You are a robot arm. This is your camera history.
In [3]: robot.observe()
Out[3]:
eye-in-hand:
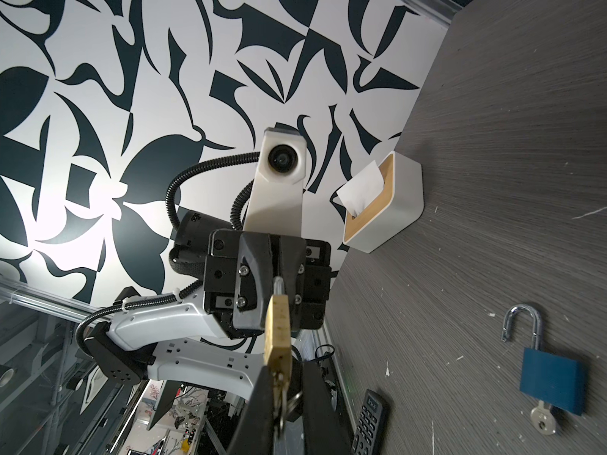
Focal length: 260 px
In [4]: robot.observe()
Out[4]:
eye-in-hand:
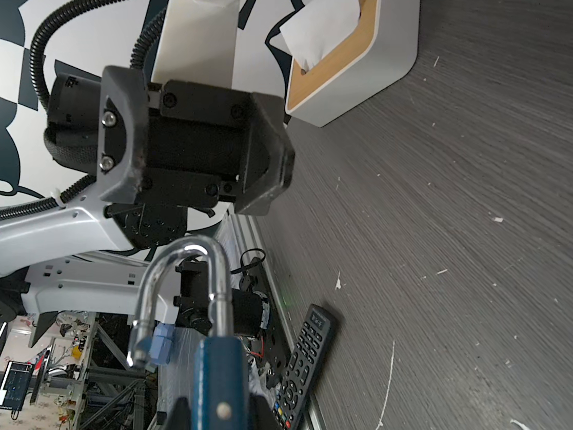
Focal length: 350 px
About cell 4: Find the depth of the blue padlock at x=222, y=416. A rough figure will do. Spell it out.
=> seven centimetres
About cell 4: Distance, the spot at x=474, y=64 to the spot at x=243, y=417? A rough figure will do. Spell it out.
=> thirty-eight centimetres
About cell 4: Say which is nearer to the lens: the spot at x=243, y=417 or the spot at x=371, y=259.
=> the spot at x=243, y=417
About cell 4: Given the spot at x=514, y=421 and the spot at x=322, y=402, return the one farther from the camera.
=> the spot at x=322, y=402
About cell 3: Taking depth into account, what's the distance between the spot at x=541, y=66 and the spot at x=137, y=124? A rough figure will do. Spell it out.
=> seventy-five centimetres
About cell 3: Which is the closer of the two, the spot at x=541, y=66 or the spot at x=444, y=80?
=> the spot at x=541, y=66
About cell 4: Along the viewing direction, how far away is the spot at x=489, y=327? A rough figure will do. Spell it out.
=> twenty-nine centimetres
